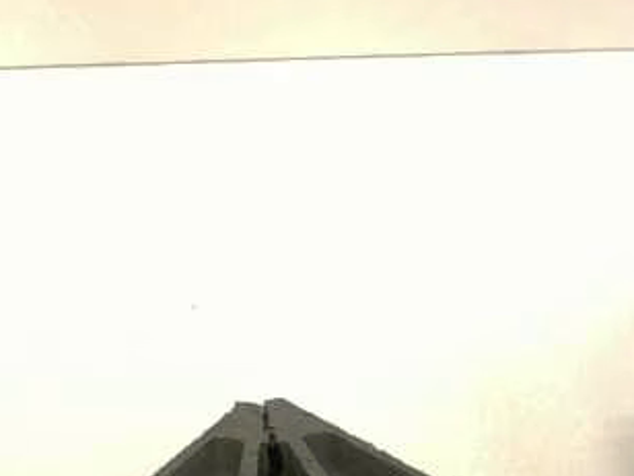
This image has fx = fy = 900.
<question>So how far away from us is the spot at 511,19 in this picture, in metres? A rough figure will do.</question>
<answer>The camera is 0.68 m from the spot at 511,19.</answer>
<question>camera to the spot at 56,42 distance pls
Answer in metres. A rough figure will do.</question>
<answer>It's 0.61 m away.</answer>
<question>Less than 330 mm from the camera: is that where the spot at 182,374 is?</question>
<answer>no</answer>
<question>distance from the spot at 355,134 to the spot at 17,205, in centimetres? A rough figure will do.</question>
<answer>Best guess: 23 cm.</answer>
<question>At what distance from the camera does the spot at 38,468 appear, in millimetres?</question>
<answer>434 mm from the camera.</answer>
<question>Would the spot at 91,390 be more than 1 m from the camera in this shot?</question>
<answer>no</answer>
